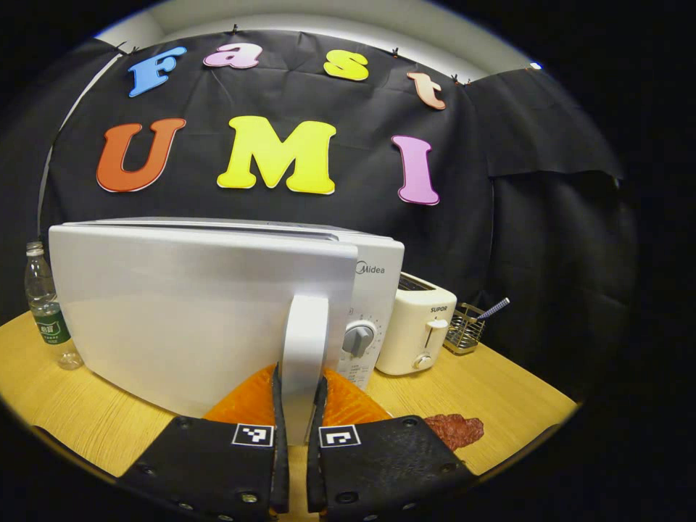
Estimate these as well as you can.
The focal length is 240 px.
> Can you tell how far the surface at (489,272) is from the camera?
Roughly 0.812 metres.
> Quick check: how far is the surface at (109,288) from the surface at (489,272)?
It's about 1.029 metres.
> Range to the surface at (206,106)?
Around 0.458 metres.
> distance from camera to the surface at (109,288)?
The depth is 0.092 metres.
> What is the depth value of the surface at (229,328)?
0.115 metres or so.
> From this vantage point, how far off is the surface at (146,382)?
0.110 metres from the camera.
